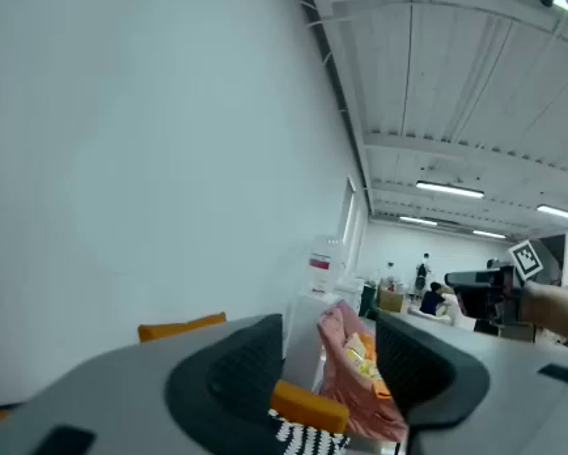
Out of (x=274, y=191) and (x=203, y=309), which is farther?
(x=274, y=191)

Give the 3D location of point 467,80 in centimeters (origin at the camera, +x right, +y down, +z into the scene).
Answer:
(147.4, -127.4, 95.7)

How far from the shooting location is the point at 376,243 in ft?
16.482

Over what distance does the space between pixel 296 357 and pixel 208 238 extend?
1.209 meters

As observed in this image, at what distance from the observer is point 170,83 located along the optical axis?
0.520 meters

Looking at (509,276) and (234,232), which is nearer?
(509,276)

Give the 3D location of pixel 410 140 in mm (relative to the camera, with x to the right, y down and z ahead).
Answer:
(1567, -1130, 2045)

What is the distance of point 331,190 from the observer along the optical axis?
2.123 m

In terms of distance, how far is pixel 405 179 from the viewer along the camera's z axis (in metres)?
3.337

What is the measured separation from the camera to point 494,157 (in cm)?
151.9

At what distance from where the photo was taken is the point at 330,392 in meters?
0.828

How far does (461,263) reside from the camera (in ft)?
12.997

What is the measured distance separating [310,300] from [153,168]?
1260 millimetres

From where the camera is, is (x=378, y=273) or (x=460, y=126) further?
(x=378, y=273)

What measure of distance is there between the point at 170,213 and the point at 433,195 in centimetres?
449.5

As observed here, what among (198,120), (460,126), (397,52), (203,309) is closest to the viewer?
(198,120)

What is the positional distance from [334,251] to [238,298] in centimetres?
76.9

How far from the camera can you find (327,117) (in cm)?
165.0

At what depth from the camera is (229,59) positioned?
66.3cm

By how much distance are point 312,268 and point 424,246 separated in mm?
4630

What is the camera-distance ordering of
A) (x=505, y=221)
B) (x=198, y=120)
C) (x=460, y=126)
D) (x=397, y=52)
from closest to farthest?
(x=198, y=120)
(x=397, y=52)
(x=460, y=126)
(x=505, y=221)

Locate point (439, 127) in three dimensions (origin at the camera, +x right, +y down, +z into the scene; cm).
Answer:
(173.9, -118.4, 167.5)

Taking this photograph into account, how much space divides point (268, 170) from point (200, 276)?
63.2 centimetres
